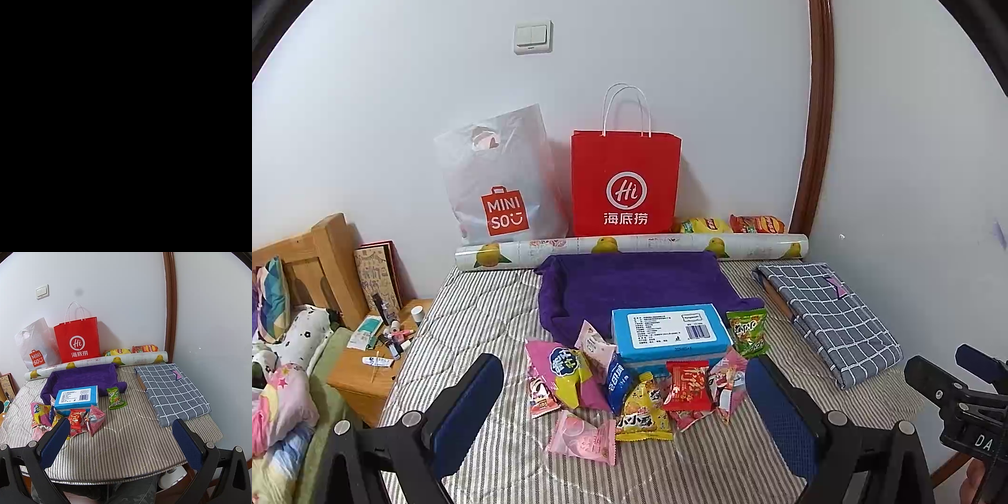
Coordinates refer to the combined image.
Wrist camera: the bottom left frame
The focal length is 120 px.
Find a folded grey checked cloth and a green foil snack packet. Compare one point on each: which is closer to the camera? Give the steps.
Folded grey checked cloth: at (172, 390), depth ≈ 44.5 cm
Green foil snack packet: at (116, 398), depth ≈ 39.8 cm
Comparison: 39.8 < 44.5
Answer: green foil snack packet
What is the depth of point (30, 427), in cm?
33.2
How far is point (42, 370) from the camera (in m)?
0.564
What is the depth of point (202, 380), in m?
0.523
